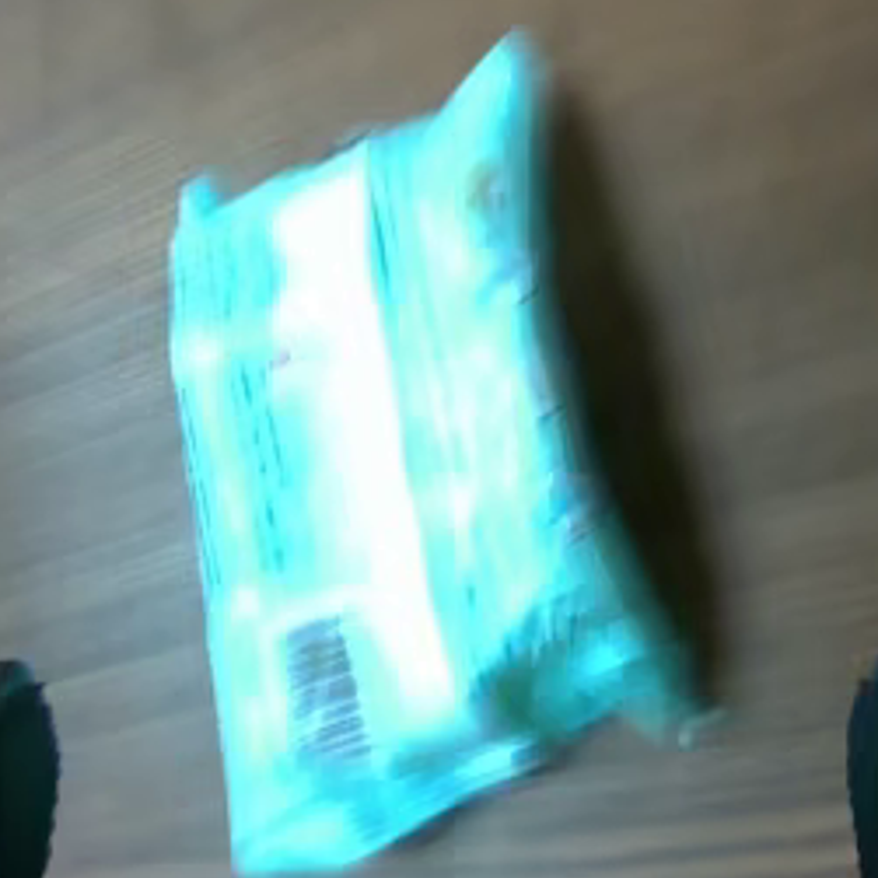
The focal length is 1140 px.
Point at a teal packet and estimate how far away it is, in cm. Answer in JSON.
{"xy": [435, 620], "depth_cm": 17.4}
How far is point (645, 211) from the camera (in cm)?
20.4
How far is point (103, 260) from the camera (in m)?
0.267
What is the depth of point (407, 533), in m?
0.179
